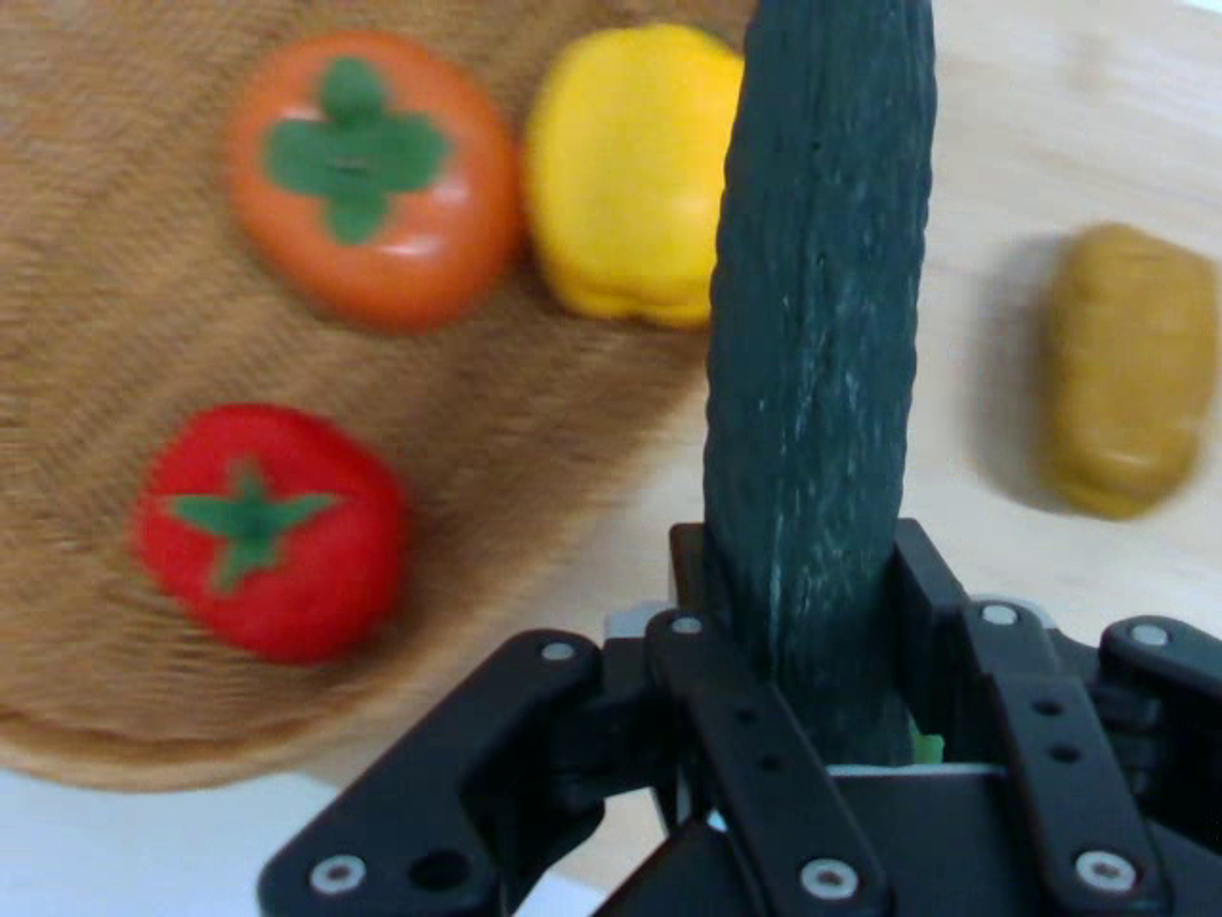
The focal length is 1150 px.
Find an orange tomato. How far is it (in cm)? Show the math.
Pixel: (371, 153)
Edges: (246, 87), (506, 265)
Size in the image = √((506 - 246)² + (265 - 87)²) = 315 px
Physical size ≈ 8.8 cm
Distance = focal length · physical size / size in the image = 1150 · 8.8 / 315 = 32.1 cm
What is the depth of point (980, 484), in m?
0.367
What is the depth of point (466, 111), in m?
0.330
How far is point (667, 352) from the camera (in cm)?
35.9
